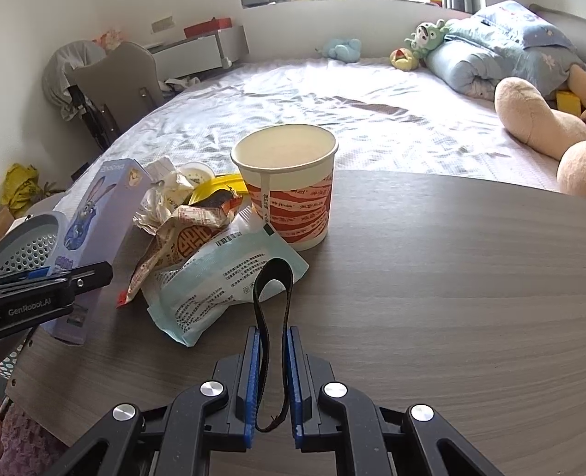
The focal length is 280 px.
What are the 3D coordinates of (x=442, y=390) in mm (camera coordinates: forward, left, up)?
(130, -88, -85)

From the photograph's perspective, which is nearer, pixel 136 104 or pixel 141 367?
pixel 141 367

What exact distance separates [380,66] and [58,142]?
5.878 ft

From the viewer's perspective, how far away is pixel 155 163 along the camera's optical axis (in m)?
0.259

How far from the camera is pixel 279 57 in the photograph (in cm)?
147.3

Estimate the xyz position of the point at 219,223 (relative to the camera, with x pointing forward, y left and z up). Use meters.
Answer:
(0.193, 0.051, 0.010)

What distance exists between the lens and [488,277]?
0.590 feet

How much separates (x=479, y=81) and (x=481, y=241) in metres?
1.035

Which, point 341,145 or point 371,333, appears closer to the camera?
point 371,333

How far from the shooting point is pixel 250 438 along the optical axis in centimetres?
6.0

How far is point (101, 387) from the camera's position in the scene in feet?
0.483

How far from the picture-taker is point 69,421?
0.124 meters

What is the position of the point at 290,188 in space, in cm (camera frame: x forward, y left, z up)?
(17.2, 0.1, 3.0)

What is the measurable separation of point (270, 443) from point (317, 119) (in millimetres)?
679

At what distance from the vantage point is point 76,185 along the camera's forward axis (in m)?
0.625

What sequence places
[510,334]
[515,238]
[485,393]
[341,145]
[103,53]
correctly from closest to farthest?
[485,393], [510,334], [515,238], [341,145], [103,53]

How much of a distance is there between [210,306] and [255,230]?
2.39 inches

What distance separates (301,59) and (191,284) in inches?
62.99

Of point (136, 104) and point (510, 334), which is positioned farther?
point (136, 104)

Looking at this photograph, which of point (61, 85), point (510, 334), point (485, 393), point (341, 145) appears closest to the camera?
point (485, 393)

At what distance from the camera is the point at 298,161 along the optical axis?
20.0 cm

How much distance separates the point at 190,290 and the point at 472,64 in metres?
1.184

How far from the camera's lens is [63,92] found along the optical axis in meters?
0.967
